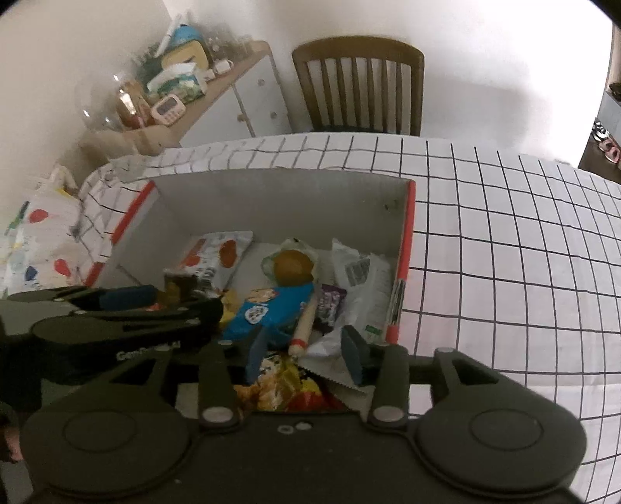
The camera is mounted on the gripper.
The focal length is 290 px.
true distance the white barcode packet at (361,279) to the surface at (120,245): 24.1 cm
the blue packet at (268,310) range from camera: 21.1 cm
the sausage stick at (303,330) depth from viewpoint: 21.9 cm
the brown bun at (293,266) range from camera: 26.9 cm
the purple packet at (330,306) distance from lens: 25.0 cm
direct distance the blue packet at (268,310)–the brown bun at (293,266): 6.9 cm
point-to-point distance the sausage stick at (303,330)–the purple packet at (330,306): 4.2 cm
